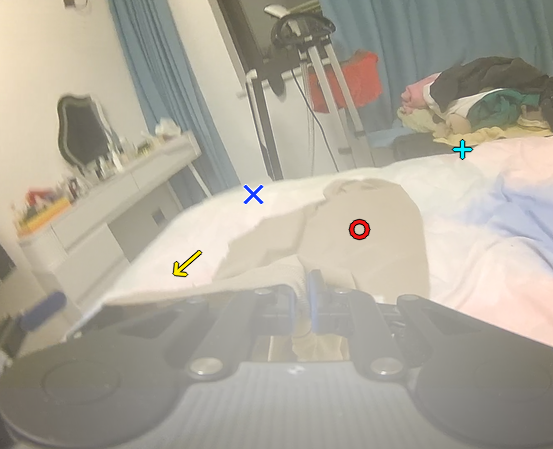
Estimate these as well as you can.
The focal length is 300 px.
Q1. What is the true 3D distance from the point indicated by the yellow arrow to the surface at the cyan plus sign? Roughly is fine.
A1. 95cm.

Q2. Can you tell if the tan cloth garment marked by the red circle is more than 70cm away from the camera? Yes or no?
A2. No.

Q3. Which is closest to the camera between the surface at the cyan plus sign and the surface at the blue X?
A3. The surface at the blue X.

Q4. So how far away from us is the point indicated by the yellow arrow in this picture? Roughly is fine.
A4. 53cm.

